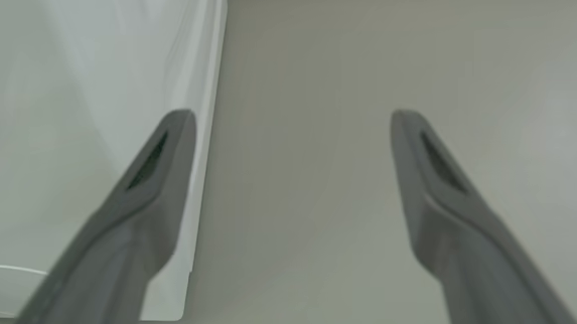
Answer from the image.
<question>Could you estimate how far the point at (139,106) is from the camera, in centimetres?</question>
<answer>29.1 cm</answer>
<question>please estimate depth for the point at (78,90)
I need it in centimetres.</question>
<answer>21.3 cm</answer>
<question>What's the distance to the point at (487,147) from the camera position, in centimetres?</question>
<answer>58.7 cm</answer>
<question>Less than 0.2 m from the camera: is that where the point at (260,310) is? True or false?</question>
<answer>false</answer>
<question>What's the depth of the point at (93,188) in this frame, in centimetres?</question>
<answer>27.4 cm</answer>
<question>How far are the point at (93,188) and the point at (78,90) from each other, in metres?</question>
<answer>0.077 m</answer>
